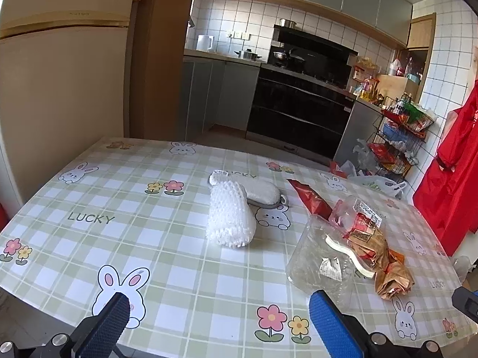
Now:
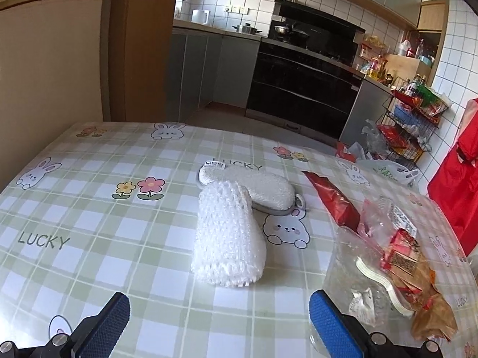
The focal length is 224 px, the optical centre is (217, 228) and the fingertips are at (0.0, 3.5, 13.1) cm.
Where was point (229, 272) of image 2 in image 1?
[231, 233]
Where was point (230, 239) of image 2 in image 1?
[232, 213]
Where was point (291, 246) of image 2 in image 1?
[276, 228]
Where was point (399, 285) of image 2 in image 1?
[360, 254]
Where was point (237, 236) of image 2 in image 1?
[236, 211]
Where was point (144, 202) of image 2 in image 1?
[169, 196]
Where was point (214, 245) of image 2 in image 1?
[222, 217]
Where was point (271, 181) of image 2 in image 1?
[262, 185]
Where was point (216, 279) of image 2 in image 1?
[222, 240]
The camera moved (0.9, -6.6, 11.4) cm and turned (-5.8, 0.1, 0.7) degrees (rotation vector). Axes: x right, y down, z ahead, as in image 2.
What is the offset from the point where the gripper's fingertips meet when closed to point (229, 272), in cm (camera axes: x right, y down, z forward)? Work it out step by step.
In image 1: (231, 233)
Lens distortion: small
With the camera's turn undone = (231, 233) rotated by (5.8, -0.1, -0.7) degrees = (231, 210)
Disparity in y = 210 - 272 = -62 px
Pixels from centre = 210 - 228 = -18 px
Depth = (focal length * move down - pixels from centre * move ahead) / disparity = (224 * (-6.6) - (-18) * 11.4) / (-62) = (-1478.4 - (-205.2)) / (-62) = -1273.2 / (-62) = 20.5 cm
Right of the camera = (x - centre x) * depth / focal length = (229 - 217) * 20.5 / 224 = 1.1 cm
Down from the camera = (y - centre y) * depth / focal length = (272 - 228) * 20.5 / 224 = 4.0 cm
Offset = (right, down, depth) - fingertips = (1.1, 4.0, 20.5) - (0.0, 3.5, 13.1) = (1.1, 0.5, 7.4) cm
Between the fingers? no
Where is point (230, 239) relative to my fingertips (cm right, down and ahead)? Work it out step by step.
In image 1: (232, 213)
Lens distortion: small
With the camera's turn undone = (232, 213) rotated by (5.8, -0.1, -0.7) degrees = (231, 190)
Disparity in y = 190 - 239 = -49 px
Pixels from centre = 190 - 228 = -38 px
Depth = (focal length * move down - pixels from centre * move ahead) / disparity = (224 * (-6.6) - (-38) * 11.4) / (-49) = (-1478.4 - (-433.2)) / (-49) = -1045.2 / (-49) = 21.3 cm
Right of the camera = (x - centre x) * depth / focal length = (230 - 217) * 21.3 / 224 = 1.2 cm
Down from the camera = (y - centre y) * depth / focal length = (239 - 228) * 21.3 / 224 = 1.0 cm
Offset = (right, down, depth) - fingertips = (1.2, 1.0, 21.3) - (0.0, 3.5, 13.1) = (1.2, -2.5, 8.2) cm
Between the fingers? no
